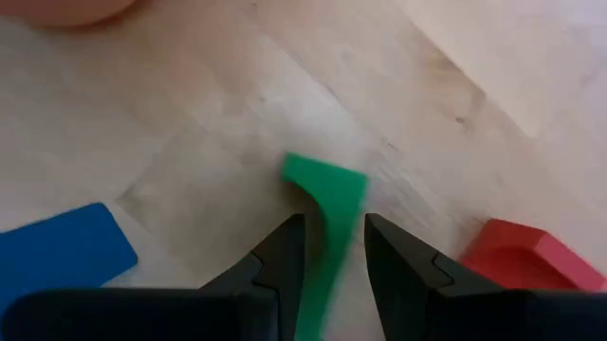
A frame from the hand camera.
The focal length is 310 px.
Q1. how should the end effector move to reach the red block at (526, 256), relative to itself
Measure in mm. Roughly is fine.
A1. 71 right / 12 down / 3 back

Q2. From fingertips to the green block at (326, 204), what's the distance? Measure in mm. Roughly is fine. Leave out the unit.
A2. 9

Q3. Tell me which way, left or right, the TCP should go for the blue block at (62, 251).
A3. left

